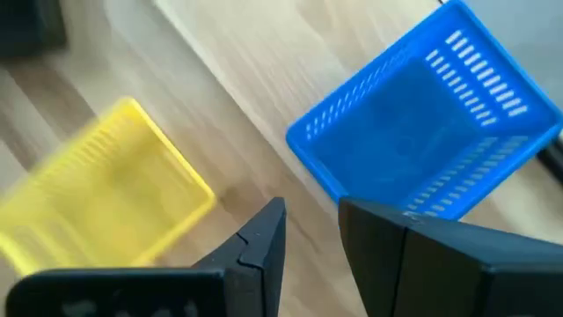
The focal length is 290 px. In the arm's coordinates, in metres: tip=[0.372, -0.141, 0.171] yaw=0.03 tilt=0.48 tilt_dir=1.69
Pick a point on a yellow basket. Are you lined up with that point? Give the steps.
Yellow basket: pixel (104, 206)
Spot straight below the gripper: (305, 199)
Error right in the image ≈ -0.200 m
Error up in the image ≈ -0.008 m
Image right, in the arm's axes = (cos(yaw), sin(yaw)) = (cos(0.03), sin(0.03)) = (1.000, 0.030)
Image up, in the arm's axes = (-sin(yaw), cos(yaw)) = (-0.030, 1.000)
Move = error right × image right + error up × image up = -0.200 × (1.000, 0.030) + (-0.008) × (-0.030, 1.000) = (-0.200, -0.014) m
New position = tip + move = (0.372, -0.141) + (-0.200, -0.014) = (0.172, -0.155) m
Length of the move = √((-0.200)² + (-0.014)²) = 0.200 m
Lined up (within 0.02 m)? 0.200 ≥ 0.02, so no
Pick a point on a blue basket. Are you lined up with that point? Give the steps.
Blue basket: pixel (415, 139)
Spot straight below the gripper: (305, 199)
Error right in the image ≈ 0.102 m
Error up in the image ≈ 0.054 m
Image right, in the arm's axes = (cos(yaw), sin(yaw)) = (cos(0.03), sin(0.03)) = (1.000, 0.030)
Image up, in the arm's axes = (-sin(yaw), cos(yaw)) = (-0.030, 1.000)
Move = error right × image right + error up × image up = 0.102 × (1.000, 0.030) + 0.054 × (-0.030, 1.000) = (0.100, 0.057) m
New position = tip + move = (0.372, -0.141) + (0.100, 0.057) = (0.472, -0.084) m
Length of the move = √(0.100² + 0.057²) = 0.115 m
Lined up (within 0.02 m)? 0.115 ≥ 0.02, so no
